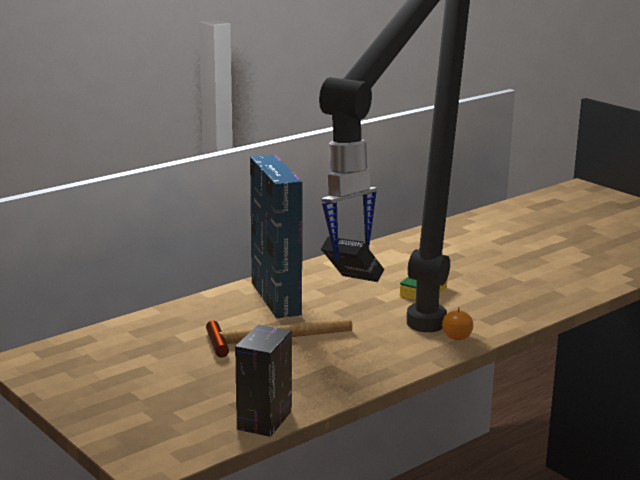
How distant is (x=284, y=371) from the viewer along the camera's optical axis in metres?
1.868

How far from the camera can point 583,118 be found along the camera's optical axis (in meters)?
3.088

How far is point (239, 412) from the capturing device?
185.7 cm

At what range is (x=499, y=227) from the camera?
2780 mm

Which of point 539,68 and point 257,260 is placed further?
point 539,68

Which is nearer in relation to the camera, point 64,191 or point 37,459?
point 64,191

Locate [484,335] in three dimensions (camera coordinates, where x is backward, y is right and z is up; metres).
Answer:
(-2.215, 0.324, -0.188)

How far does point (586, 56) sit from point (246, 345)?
3958 millimetres

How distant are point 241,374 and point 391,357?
39.4cm

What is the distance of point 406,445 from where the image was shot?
3435 mm

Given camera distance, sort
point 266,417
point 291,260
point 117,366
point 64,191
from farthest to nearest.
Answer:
1. point 64,191
2. point 291,260
3. point 117,366
4. point 266,417

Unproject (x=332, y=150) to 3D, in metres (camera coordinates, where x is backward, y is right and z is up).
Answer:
(-1.833, 0.020, 0.146)

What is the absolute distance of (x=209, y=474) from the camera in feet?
5.807

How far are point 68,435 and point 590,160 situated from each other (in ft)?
5.874

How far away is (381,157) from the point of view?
300.6cm

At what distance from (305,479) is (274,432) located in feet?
4.483

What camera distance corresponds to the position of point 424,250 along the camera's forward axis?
218.5 cm
